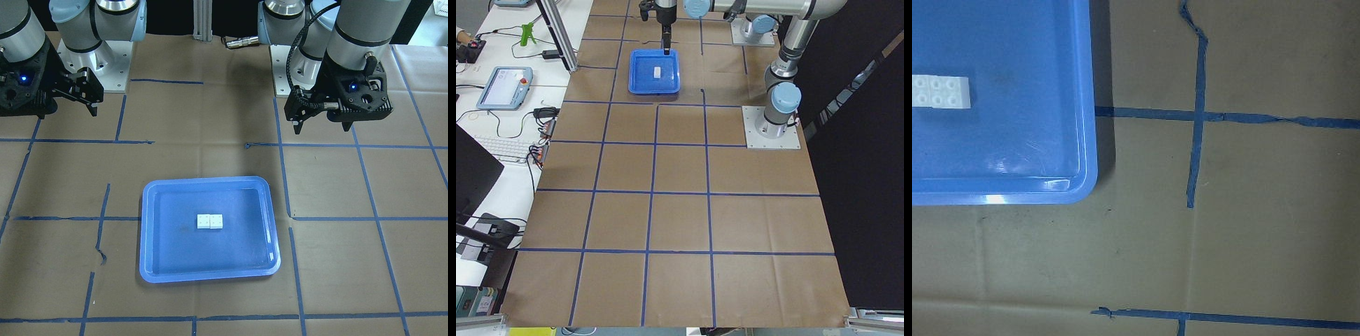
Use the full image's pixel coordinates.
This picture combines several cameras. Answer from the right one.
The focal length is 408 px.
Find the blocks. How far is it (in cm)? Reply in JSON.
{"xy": [934, 91], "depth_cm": 41.5}
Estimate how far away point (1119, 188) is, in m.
0.458
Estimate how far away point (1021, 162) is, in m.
0.452
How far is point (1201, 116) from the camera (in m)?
0.434
